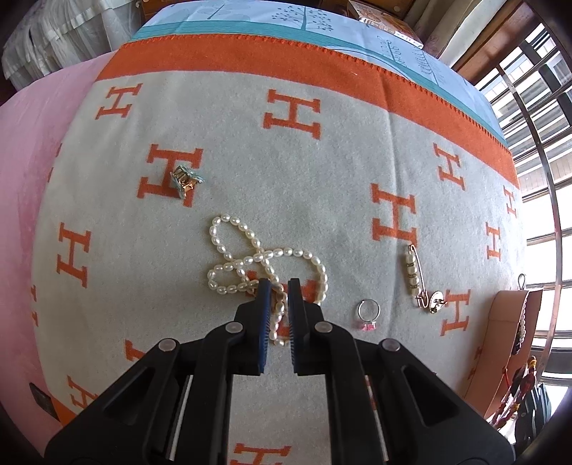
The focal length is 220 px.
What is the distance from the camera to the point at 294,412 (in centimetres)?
11.8

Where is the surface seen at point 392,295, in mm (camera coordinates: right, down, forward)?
(84, 53, 143)

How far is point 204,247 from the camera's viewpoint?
0.440 feet

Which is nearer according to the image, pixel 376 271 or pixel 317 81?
pixel 376 271

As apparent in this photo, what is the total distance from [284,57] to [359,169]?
5.43 inches

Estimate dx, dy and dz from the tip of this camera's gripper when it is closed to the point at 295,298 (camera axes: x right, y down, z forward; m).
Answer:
(0.007, 0.000, -0.031)

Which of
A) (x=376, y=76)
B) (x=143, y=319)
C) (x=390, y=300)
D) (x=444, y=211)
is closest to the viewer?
(x=143, y=319)

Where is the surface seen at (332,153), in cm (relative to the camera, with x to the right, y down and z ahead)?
(3.9, -5.4, 15.8)

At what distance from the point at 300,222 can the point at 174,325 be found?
0.360ft

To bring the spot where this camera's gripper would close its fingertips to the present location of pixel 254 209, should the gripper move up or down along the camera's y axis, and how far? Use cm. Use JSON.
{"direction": "up", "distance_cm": 4.5}

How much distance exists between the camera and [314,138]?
0.519ft

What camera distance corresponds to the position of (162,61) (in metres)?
0.159

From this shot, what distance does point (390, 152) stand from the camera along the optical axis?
166mm

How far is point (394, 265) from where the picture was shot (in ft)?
0.484

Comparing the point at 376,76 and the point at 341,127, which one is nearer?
the point at 341,127

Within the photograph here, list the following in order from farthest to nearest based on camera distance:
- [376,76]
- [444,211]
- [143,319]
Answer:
1. [376,76]
2. [444,211]
3. [143,319]

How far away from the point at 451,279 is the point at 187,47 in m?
0.357

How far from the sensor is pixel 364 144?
164 mm

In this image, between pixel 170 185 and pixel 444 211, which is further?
pixel 444 211

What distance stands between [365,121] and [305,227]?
0.113 metres

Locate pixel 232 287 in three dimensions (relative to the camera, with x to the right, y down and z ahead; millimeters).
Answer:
(-29, 39, 131)

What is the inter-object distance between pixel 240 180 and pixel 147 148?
0.082m

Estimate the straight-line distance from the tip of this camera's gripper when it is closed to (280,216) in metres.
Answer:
0.042

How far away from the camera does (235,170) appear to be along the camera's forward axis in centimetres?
14.6

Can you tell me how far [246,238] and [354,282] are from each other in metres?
0.079

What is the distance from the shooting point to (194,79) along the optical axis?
0.517 ft

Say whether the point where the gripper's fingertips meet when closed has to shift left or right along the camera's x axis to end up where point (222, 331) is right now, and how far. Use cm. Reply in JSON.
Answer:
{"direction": "left", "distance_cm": 2.1}
